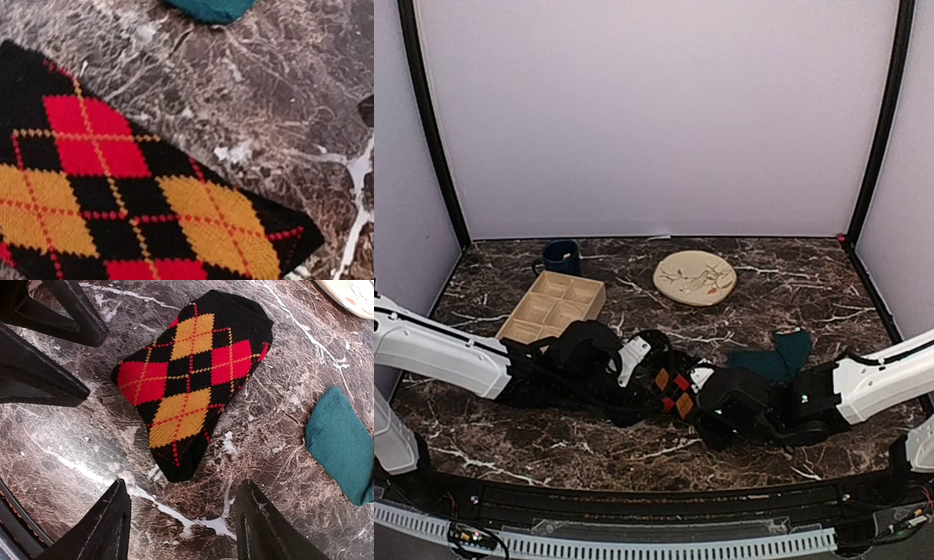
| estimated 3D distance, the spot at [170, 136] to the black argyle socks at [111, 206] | 48 millimeters. |
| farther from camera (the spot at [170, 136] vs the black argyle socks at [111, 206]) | The spot at [170, 136]. |
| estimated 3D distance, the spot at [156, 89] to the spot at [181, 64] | 21 millimeters. |
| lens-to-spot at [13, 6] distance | 201 millimeters. |
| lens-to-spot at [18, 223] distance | 143 millimeters. |
